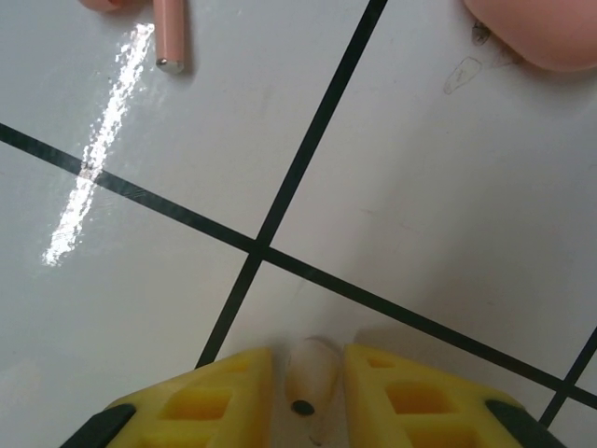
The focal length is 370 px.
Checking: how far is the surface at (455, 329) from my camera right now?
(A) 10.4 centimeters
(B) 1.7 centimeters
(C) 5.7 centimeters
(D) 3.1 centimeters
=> (A)
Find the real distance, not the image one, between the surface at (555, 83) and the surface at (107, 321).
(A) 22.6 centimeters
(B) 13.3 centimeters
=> (B)
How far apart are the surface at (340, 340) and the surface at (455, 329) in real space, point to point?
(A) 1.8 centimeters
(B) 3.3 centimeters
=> (B)
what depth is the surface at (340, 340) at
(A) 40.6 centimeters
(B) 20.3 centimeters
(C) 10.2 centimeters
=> (C)
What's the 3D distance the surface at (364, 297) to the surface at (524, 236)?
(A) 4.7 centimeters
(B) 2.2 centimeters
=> (A)
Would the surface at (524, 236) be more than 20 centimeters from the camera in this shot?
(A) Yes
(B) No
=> (B)
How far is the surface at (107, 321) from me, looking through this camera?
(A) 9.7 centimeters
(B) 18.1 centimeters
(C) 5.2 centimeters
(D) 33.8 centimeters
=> (A)
